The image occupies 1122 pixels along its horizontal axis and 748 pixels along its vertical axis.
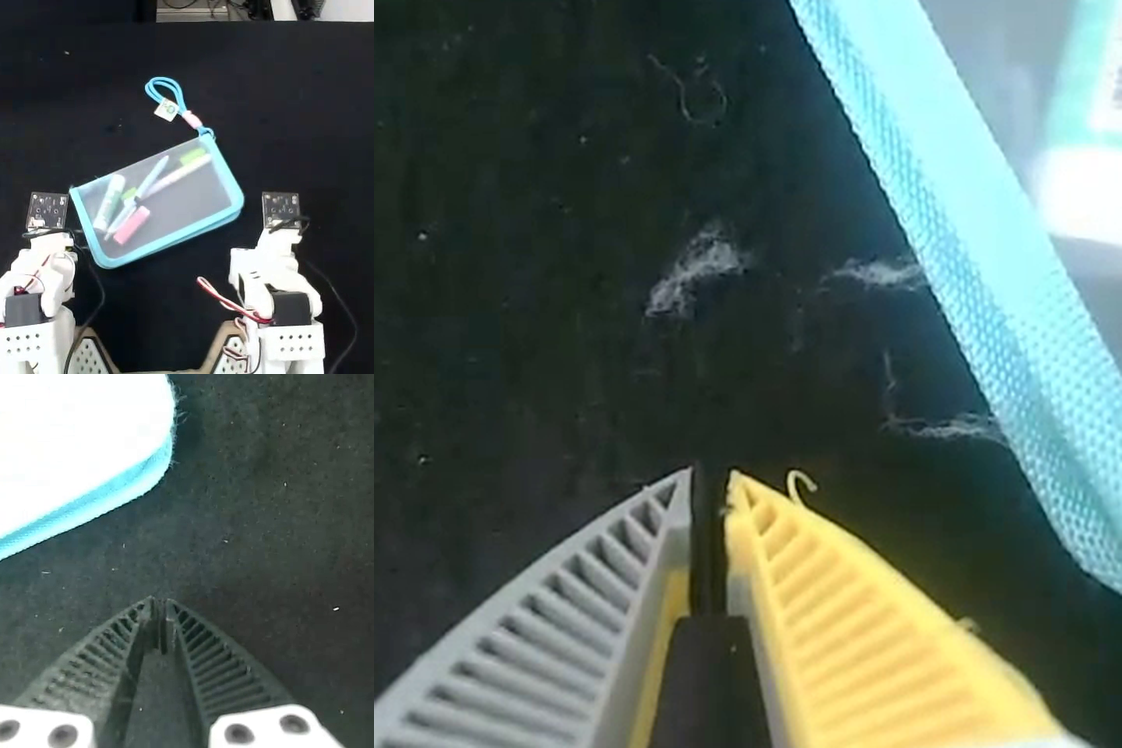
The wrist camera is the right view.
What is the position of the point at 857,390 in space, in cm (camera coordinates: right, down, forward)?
(1.7, 0.3, 13.8)

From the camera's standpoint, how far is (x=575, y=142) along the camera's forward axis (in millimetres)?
138

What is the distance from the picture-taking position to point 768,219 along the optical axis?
138 millimetres

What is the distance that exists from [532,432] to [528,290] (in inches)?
0.83

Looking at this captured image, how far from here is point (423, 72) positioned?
0.135 metres

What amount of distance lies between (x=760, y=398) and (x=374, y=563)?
2.42 inches

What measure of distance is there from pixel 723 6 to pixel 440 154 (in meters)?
0.048

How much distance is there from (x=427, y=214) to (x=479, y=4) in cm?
3.1

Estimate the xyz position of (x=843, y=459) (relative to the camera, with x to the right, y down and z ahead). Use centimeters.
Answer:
(1.5, 1.3, 13.8)

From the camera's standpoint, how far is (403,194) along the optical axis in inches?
5.34

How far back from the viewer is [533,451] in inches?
5.29

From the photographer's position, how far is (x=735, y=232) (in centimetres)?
13.9

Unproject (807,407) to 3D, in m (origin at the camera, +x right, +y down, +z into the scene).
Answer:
(0.009, 0.005, 0.138)

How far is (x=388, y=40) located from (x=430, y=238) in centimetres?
2.9

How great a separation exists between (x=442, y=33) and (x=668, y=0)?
33 mm

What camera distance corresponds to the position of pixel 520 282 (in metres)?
0.136

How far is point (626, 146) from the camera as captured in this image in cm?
13.9

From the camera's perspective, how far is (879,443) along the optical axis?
138 millimetres
